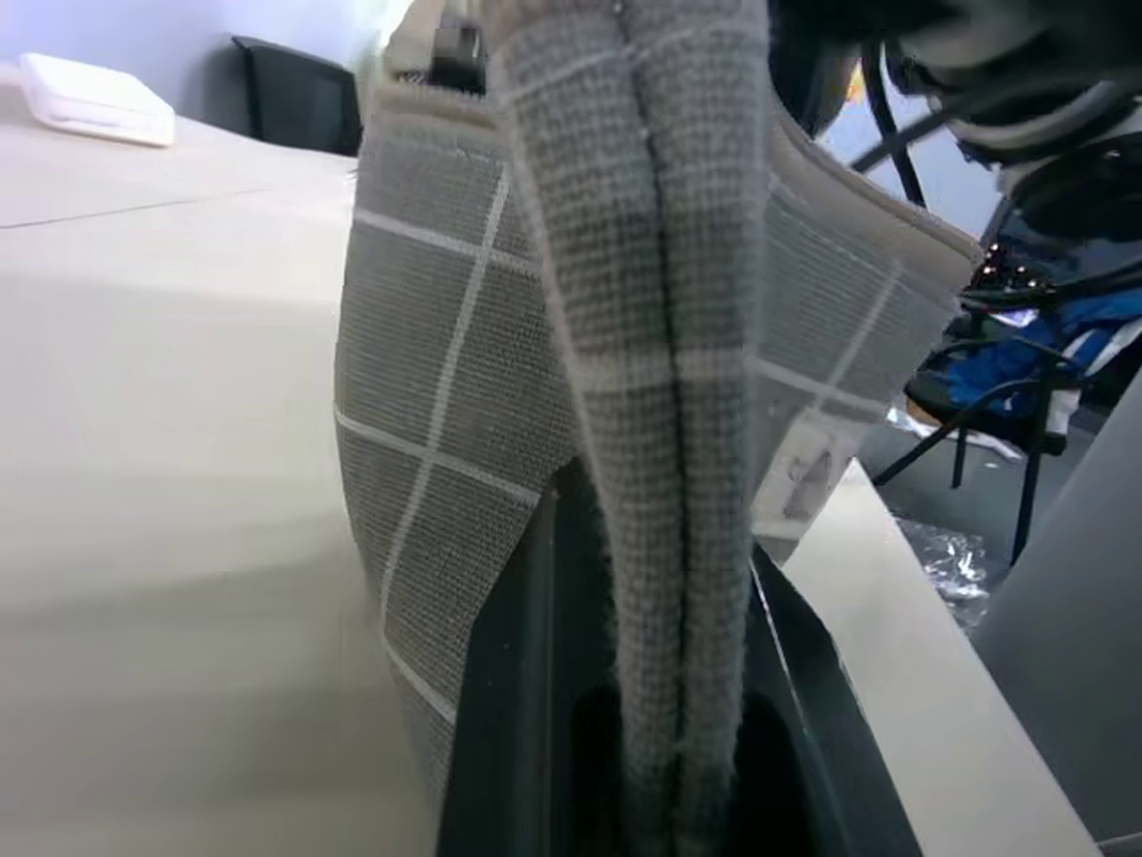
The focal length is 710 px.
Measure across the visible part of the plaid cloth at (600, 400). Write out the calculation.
True size ~ 10.2 cm
Opposite edges: (346, 288), (823, 499)
Size in the image = sqrt((823 - 346)**2 + (499 - 288)**2) = 522 px
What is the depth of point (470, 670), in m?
0.063
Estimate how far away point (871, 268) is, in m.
0.123
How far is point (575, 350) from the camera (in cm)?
6.1
